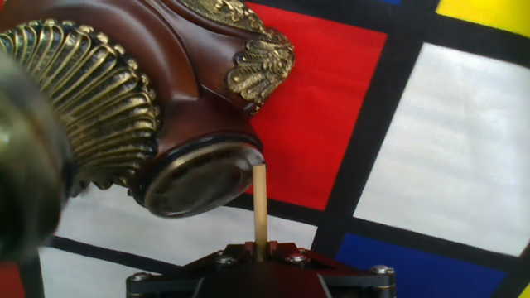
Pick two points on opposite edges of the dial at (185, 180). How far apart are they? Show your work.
Physical size ≈ 8.3 cm
Endpoints: (135, 199), (260, 153)
Apparent size = √((260 − 135)² + (199 − 153)²) = 133 px
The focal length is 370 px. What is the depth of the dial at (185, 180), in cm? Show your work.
Distance = focal length × physical size / apparent size = 370 × 8.3 / 133 = 23.1 cm
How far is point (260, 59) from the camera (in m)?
0.242
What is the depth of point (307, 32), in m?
0.271
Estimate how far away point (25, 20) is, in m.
0.201
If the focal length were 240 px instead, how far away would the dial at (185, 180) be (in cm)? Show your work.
Distance = focal length × physical size / apparent size = 240 × 8.3 / 133 = 15.0 cm
